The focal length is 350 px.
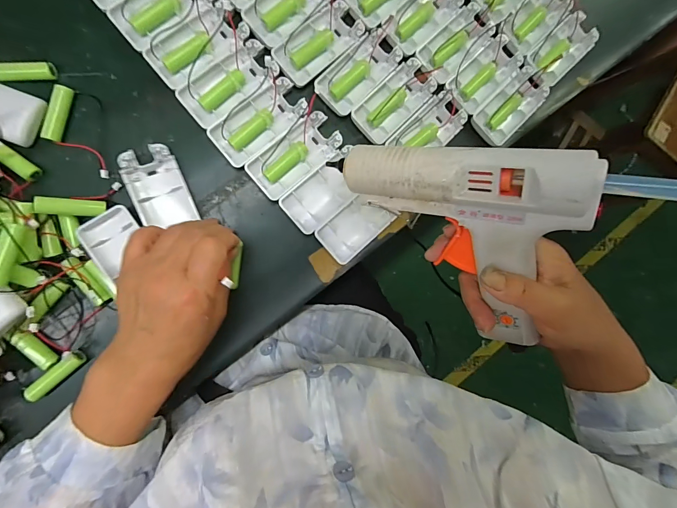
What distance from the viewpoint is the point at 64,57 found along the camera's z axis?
0.995 ft

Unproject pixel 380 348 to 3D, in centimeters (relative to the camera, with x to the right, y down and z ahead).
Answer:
(5.1, 11.4, 43.2)

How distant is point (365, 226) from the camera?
35.8 cm

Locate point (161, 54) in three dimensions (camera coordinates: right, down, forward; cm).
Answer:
(-16.3, -18.4, 31.1)

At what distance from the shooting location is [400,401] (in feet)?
0.858

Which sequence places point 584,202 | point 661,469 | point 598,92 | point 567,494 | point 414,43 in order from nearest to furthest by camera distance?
point 584,202, point 567,494, point 661,469, point 414,43, point 598,92

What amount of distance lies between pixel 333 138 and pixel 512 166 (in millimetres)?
180

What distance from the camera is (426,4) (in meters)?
0.349

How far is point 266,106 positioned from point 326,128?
64 millimetres

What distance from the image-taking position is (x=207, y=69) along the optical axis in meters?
0.320

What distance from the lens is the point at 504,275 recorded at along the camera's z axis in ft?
0.839

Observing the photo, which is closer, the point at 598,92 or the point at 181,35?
the point at 181,35

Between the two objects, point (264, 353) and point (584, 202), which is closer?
point (584, 202)

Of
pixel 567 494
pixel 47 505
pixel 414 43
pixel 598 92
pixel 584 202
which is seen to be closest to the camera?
pixel 584 202

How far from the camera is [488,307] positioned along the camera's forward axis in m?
0.289

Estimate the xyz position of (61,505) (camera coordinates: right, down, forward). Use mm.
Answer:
(-191, 173, 248)

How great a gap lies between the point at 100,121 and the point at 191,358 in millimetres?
232

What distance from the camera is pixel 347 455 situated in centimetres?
22.9

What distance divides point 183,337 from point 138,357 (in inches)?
1.38

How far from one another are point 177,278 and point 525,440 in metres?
0.265

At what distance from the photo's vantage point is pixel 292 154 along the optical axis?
335 millimetres

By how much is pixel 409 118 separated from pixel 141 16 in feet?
0.885
